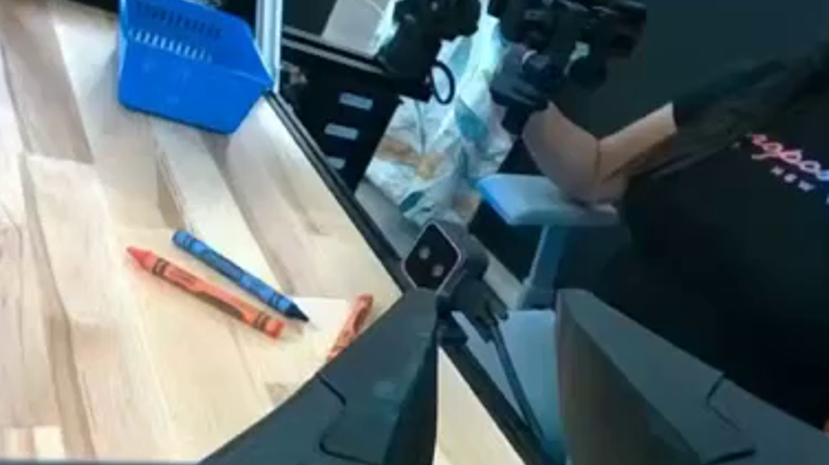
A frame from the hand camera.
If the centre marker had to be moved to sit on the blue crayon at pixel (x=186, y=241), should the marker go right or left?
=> Left
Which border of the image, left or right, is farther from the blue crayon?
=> Right
